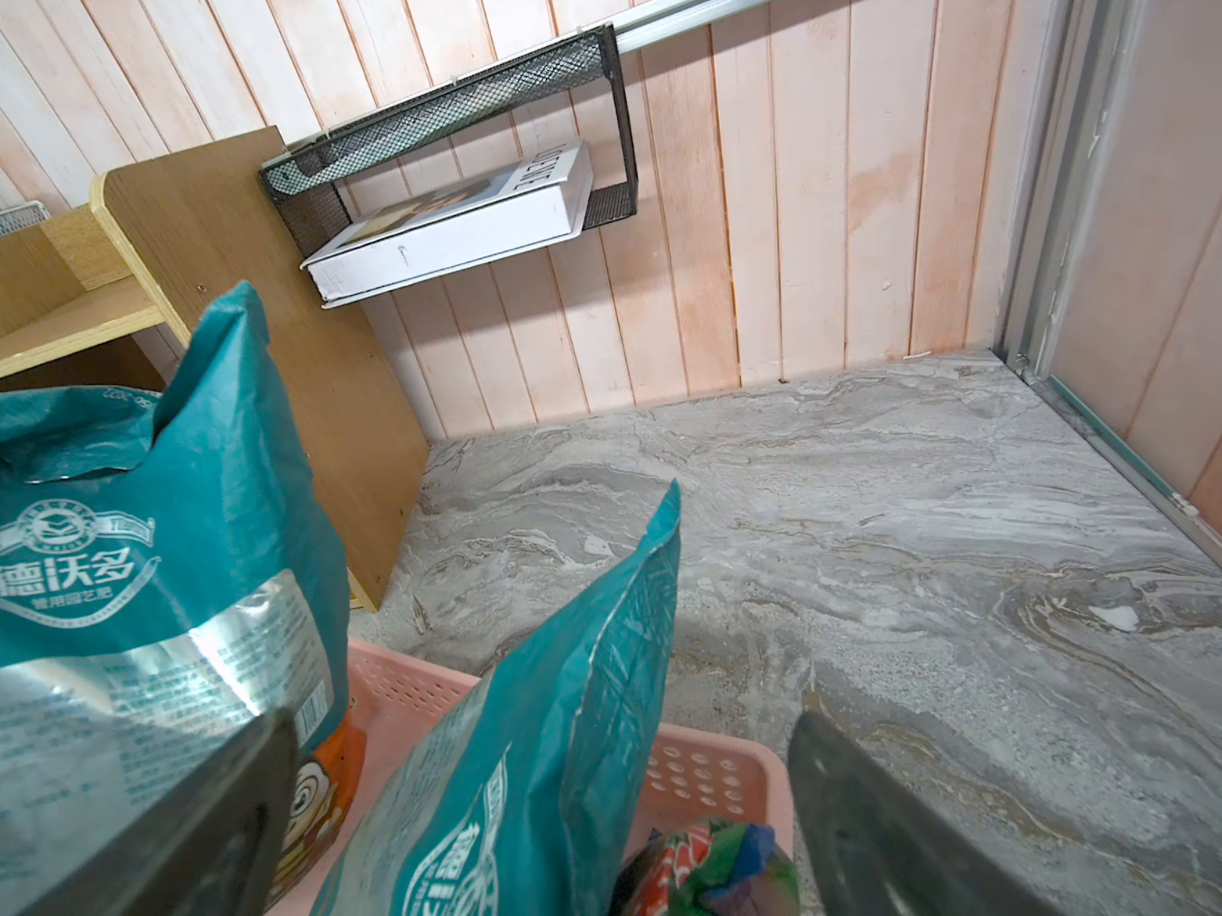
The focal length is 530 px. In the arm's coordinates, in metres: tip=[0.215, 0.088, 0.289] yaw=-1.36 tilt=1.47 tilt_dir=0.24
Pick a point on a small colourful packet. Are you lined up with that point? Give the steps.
Small colourful packet: at (705, 872)
Going straight down, the gripper lands: below the picture
Error right in the picture ≈ 0.015 m
Error up in the picture ≈ 0.019 m
Picture right, in the arm's axes = (cos(yaw), sin(yaw)) = (cos(-1.36), sin(-1.36)) = (0.209, -0.978)
Picture up, in the arm's axes = (-sin(yaw), cos(yaw)) = (0.978, 0.209)
Move = error right × picture right + error up × picture up = 0.015 × (0.209, -0.978) + 0.019 × (0.978, 0.209) = (0.022, -0.011) m
Goal = tip + move = (0.215, 0.088) + (0.022, -0.011) = (0.237, 0.077) m
Length of the move = √(0.022² + (-0.011)²) = 0.025 m
Lined up (within 0.02 m)? 0.025 ≥ 0.02, so no
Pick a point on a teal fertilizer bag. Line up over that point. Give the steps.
Teal fertilizer bag: at (63, 596)
Going straight down, the gripper lands: below the picture
Error right in the picture ≈ -0.171 m
Error up in the picture ≈ 0.070 m
Picture right, in the arm's axes = (cos(yaw), sin(yaw)) = (cos(-1.36), sin(-1.36)) = (0.209, -0.978)
Picture up, in the arm's axes = (-sin(yaw), cos(yaw)) = (0.978, 0.209)
Move = error right × picture right + error up × picture up = -0.171 × (0.209, -0.978) + 0.070 × (0.978, 0.209) = (0.033, 0.182) m
Goal = tip + move = (0.215, 0.088) + (0.033, 0.182) = (0.248, 0.270) m
Length of the move = √(0.033² + 0.182²) = 0.185 m
Lined up before moving (within 0.02 m)? 0.185 ≥ 0.02, so no
